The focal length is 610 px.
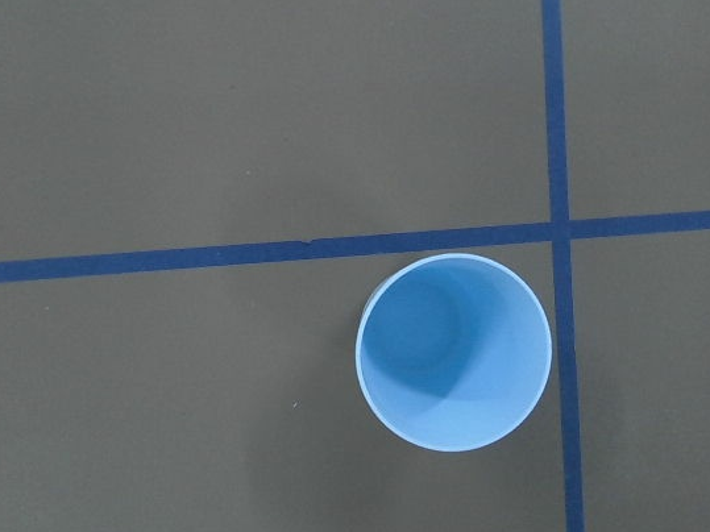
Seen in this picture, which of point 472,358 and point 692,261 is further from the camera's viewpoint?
point 692,261

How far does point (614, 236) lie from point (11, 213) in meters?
0.302

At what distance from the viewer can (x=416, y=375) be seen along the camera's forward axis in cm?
30.1

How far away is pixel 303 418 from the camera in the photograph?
12.27 inches

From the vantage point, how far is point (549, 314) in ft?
1.052

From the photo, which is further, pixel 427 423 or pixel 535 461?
pixel 535 461

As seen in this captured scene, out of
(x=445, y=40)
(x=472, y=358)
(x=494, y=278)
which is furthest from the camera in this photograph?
(x=445, y=40)

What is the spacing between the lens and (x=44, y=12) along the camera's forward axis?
0.960 ft

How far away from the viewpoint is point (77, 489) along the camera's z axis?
0.303 metres

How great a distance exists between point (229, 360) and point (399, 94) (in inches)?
6.23

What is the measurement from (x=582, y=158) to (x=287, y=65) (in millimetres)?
158

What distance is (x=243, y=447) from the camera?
12.18 inches

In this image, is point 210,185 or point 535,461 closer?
point 210,185

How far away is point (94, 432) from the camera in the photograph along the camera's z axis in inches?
11.90

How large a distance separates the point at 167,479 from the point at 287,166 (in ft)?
0.553

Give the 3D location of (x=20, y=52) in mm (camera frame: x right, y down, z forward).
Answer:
(-157, -100, 292)

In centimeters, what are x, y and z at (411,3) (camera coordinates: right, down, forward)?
(2.8, -13.0, 30.7)

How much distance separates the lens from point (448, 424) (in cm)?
25.1

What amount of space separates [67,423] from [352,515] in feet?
0.494

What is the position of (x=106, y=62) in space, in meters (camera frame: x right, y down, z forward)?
(-0.118, -0.097, 0.296)

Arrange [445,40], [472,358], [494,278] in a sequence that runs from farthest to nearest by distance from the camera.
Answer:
[445,40] > [472,358] > [494,278]

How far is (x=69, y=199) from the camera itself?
0.973 ft

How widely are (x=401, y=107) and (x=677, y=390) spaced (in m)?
0.213
